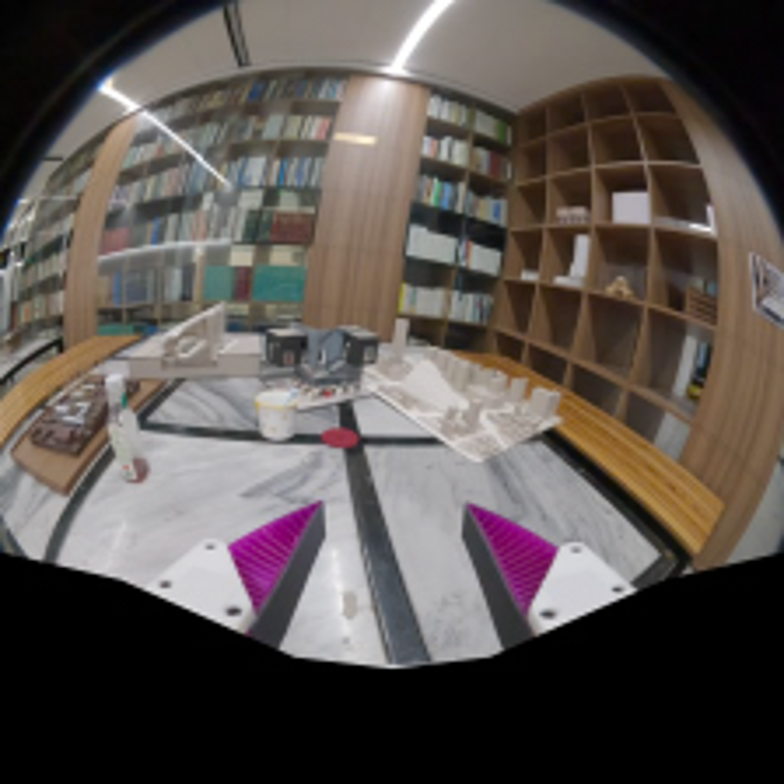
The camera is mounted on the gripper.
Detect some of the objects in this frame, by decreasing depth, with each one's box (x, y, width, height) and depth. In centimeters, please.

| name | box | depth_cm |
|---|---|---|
| white architectural model | [126, 304, 136, 74] | 91.9 |
| white architectural model | [368, 318, 192, 144] | 82.7 |
| red round coaster | [322, 427, 38, 21] | 71.4 |
| white paper cup | [256, 392, 42, 49] | 62.9 |

